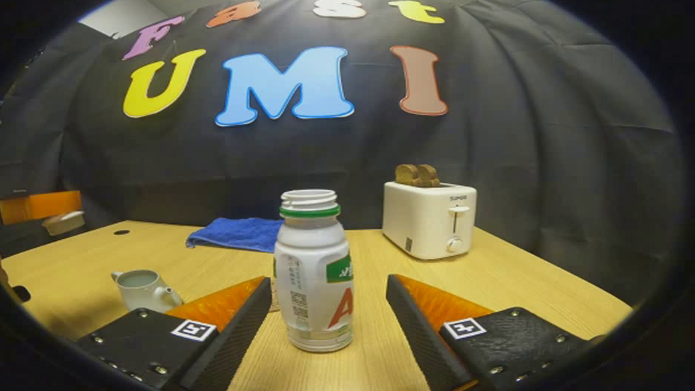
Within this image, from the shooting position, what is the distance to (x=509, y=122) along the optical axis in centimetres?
62.6

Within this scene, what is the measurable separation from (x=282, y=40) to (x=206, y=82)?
0.842 ft

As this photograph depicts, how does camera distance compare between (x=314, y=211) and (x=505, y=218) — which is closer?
(x=314, y=211)

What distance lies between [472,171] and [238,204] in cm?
64.3

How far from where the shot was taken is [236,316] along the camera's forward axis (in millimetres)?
84

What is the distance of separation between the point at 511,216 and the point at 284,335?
2.416ft

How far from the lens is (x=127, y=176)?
1.763 feet

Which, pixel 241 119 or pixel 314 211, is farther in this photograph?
pixel 241 119

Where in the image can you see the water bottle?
[313,274]

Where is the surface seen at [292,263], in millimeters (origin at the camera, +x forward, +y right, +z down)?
(170, -39, 56)

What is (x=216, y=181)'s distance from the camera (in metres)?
0.59

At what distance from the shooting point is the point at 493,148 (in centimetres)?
62.0

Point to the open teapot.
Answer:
(144,290)

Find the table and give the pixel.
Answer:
(543,300)

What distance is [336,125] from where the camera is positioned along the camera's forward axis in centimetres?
57.8

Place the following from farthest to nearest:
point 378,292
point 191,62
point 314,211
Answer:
point 191,62 → point 378,292 → point 314,211

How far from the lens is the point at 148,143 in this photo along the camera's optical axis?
1.827 ft

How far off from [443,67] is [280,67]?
0.46 meters

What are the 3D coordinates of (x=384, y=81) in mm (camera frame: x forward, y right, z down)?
(569, 102, -333)

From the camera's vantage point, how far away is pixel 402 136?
59.0cm
